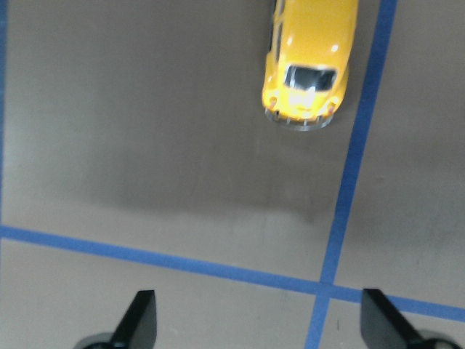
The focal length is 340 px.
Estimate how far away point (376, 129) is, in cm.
21.8
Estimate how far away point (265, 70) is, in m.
0.216
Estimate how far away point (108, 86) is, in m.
0.223
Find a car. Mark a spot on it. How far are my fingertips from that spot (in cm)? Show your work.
Where the fingertips would meet: at (260, 296), depth ≈ 16.0 cm
Car: at (312, 33), depth ≈ 17.2 cm
Ahead = object depth − fingertip depth = 17.2 − 16.0 = 1.2 cm
Right of the fingertips ≈ 2.8 cm
Down from the fingertips ≈ -13.1 cm
Total distance = √(ahead² + right² + down²) = √(1.2² + 2.8² + (-13.1)²) = 13.4 cm
